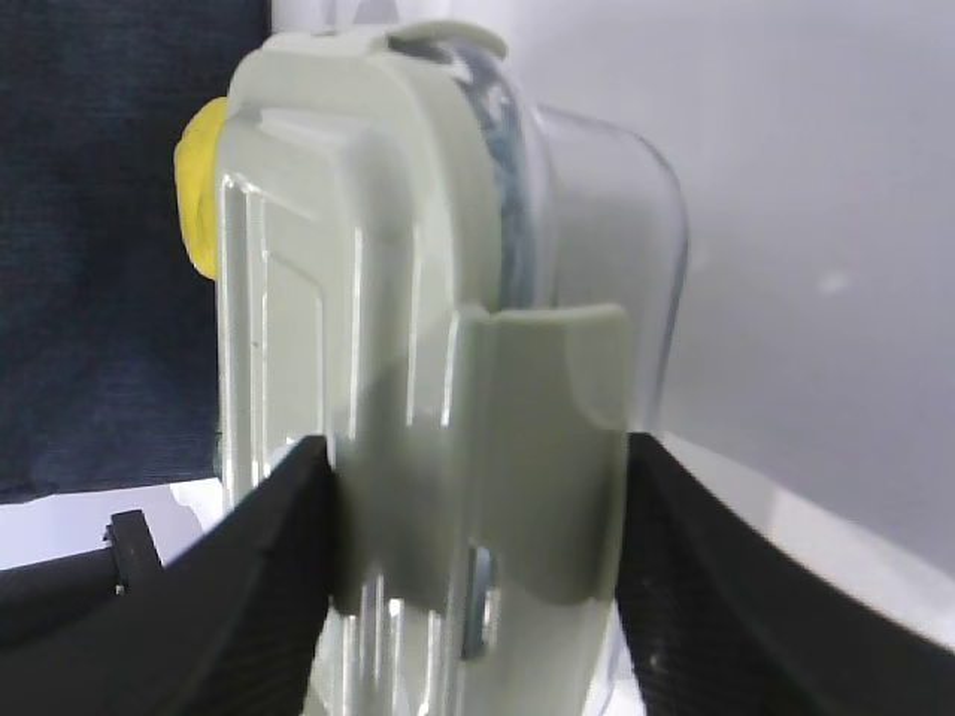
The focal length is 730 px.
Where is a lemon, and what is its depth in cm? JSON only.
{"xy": [199, 185], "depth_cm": 25.2}
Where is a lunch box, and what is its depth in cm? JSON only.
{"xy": [434, 299], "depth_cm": 9.1}
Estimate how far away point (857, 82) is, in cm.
10.2
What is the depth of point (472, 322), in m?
0.087
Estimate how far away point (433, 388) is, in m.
0.093
